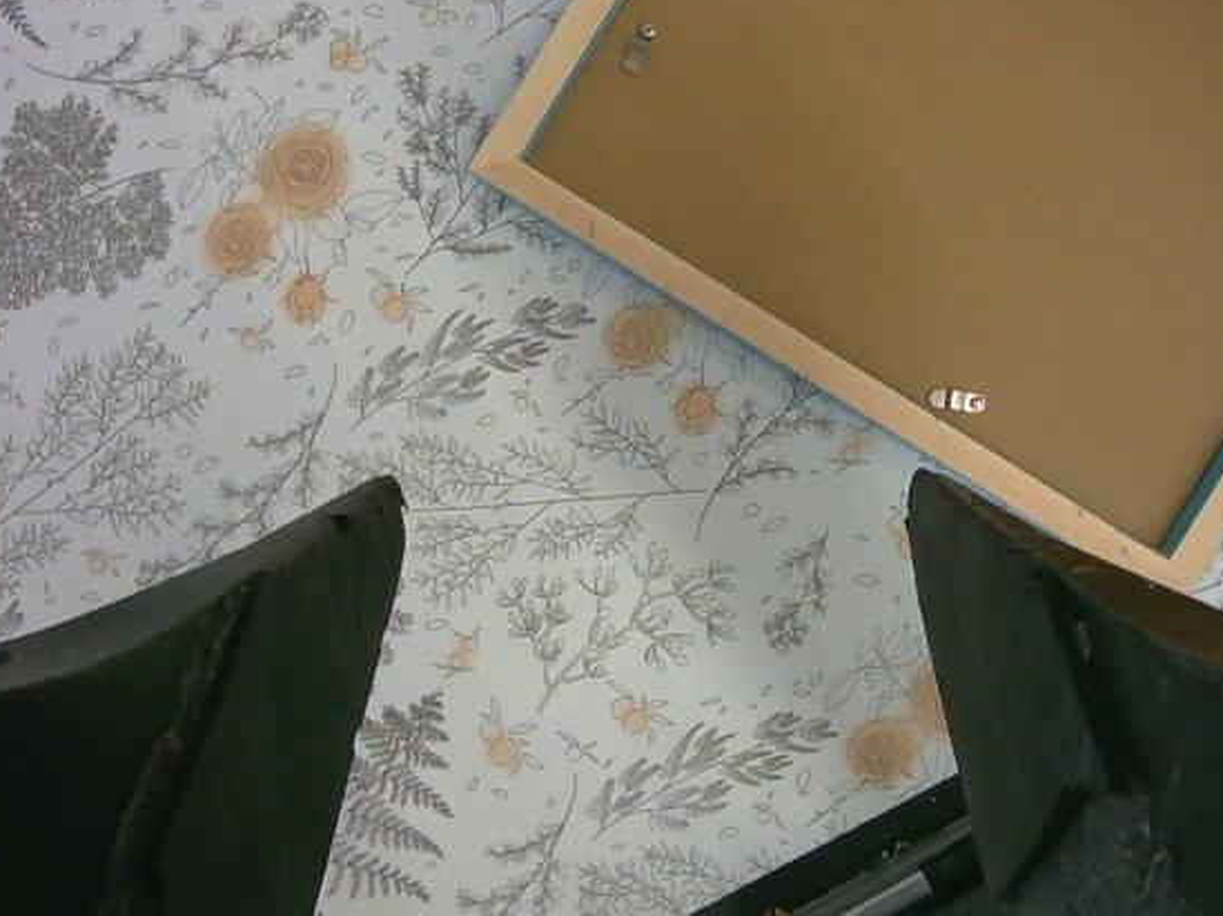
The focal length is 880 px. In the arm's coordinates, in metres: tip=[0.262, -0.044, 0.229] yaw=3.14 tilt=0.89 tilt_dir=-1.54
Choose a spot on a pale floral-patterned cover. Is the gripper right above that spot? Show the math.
Pale floral-patterned cover: at (237, 293)
Where the gripper would land: (682, 445)
Offset right in the picture ≈ -0.191 m
Offset up in the picture ≈ 0.066 m
Picture right, in the arm's axes = (cos(yaw), sin(yaw)) = (cos(3.14), sin(3.14)) = (-1.000, 0.002)
Picture up, in the arm's axes = (-sin(yaw), cos(yaw)) = (-0.002, -1.000)
Move = offset right × picture right + offset up × picture up = -0.191 × (-1.000, 0.002) + 0.066 × (-0.002, -1.000) = (0.191, -0.066) m
Target = tip + move = (0.262, -0.044) + (0.191, -0.066) = (0.453, -0.110) m
Length of the move = √(0.191² + (-0.066)²) = 0.202 m
Lined up (within 0.02 m)? 0.202 ≥ 0.02, so no
